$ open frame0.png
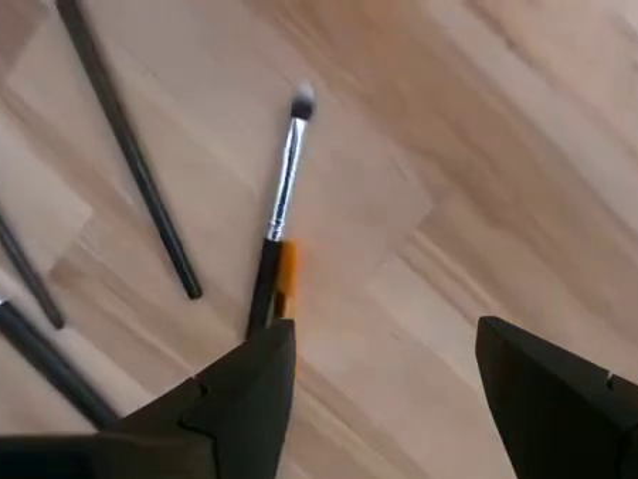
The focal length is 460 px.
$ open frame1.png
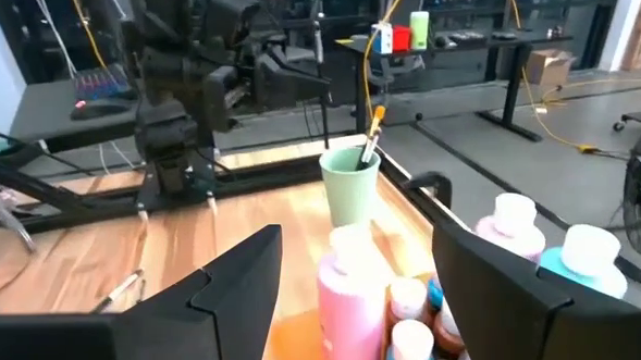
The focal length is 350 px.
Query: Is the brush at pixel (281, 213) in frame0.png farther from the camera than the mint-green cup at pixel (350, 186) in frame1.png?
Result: No
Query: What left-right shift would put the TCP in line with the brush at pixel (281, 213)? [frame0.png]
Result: 3.4 cm left
